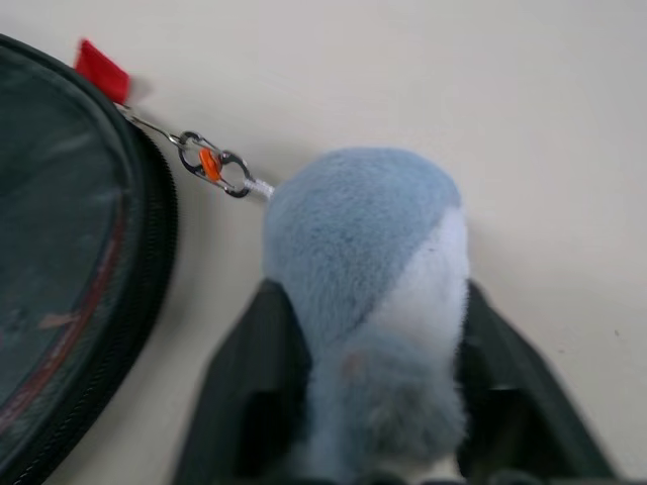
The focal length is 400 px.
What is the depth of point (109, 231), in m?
0.11
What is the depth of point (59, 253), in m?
0.11
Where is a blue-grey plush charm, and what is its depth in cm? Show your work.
Position in the image: (365, 243)
Opposite edges: (299, 319), (464, 308)
Size in the image = sqrt((464 - 299)^2 + (319 - 308)^2) = 165 px
Actual size ≈ 2.9 cm
Depth = focal length * actual size / size in the image = 400 * 2.9 / 165 = 7.0 cm
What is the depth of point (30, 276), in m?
0.11
